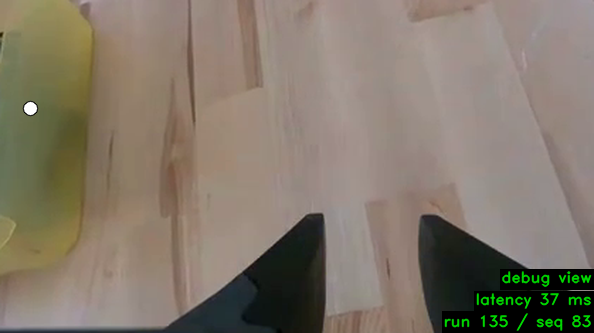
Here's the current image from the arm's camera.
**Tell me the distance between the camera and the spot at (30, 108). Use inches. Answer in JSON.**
{"result_in": 9.4}

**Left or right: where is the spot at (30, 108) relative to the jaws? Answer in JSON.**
{"result": "left"}

